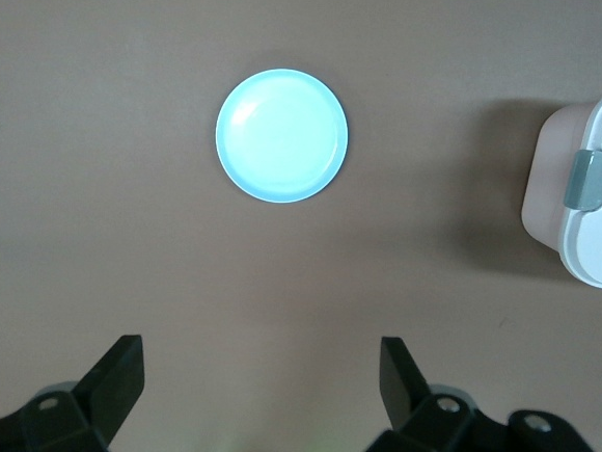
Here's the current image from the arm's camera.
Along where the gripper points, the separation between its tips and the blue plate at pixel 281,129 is 42.1 cm.
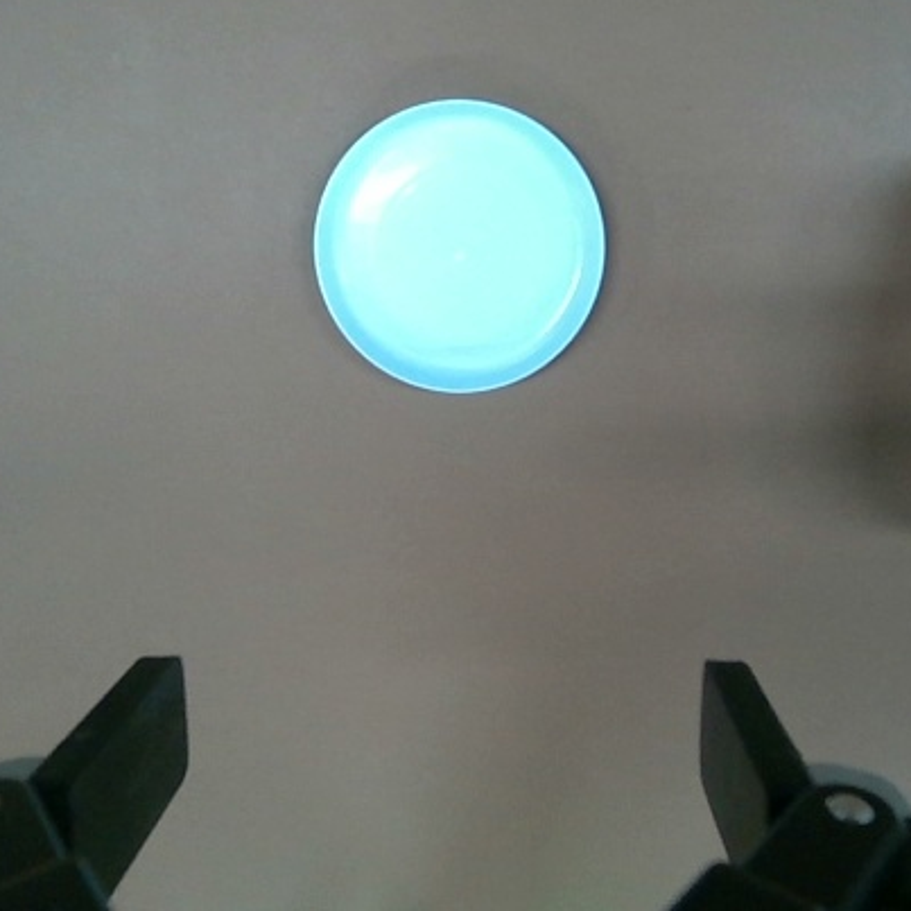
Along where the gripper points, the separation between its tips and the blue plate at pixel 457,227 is 41.4 cm.
